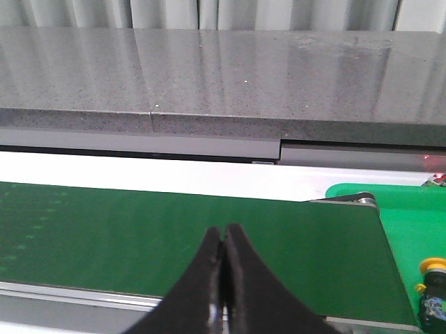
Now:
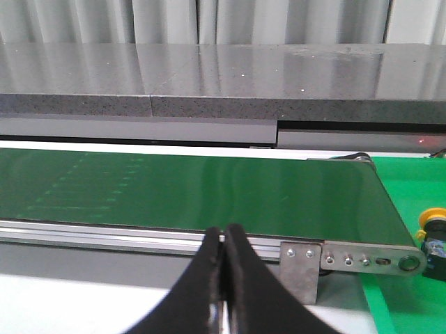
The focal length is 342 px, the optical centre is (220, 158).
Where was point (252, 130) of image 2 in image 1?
[255, 146]
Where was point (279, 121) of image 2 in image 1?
[282, 139]
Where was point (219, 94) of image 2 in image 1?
[221, 111]
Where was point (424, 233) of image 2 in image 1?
[424, 287]
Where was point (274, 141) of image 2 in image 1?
[277, 157]
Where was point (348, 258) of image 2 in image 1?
[349, 332]
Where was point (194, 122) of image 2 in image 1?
[195, 137]
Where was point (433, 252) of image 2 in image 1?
[431, 311]
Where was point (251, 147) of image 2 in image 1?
[253, 163]
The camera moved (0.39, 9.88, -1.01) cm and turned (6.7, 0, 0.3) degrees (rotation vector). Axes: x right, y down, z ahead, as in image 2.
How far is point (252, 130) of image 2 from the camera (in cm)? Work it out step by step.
Same point in image 1: (255, 146)
Lens distortion: small
Corrected for the turn = (255, 146) rotated by (-6.7, 0, -0.3) degrees = (255, 186)
Disparity in y = 186 - 130 = 56 px
Pixels from centre = 186 - 158 = 28 px
Depth = (focal length * move down - pixels from centre * move ahead) / disparity = (342 * 9.88 - 28 * (-1.01)) / 56 = (3378.96 - (-28.28)) / 56 = 3407.24 / 56 = 60.8 cm
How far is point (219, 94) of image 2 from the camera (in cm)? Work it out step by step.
Same point in image 1: (221, 111)
Lens distortion: small
Corrected for the turn = (221, 111) rotated by (-6.7, 0, -0.3) degrees = (221, 151)
Disparity in y = 151 - 94 = 57 px
Pixels from centre = 151 - 158 = -7 px
Depth = (focal length * move down - pixels from centre * move ahead) / disparity = (342 * 9.88 - (-7) * (-1.01)) / 57 = (3378.96 - 7.07) / 57 = 3371.89 / 57 = 59.2 cm
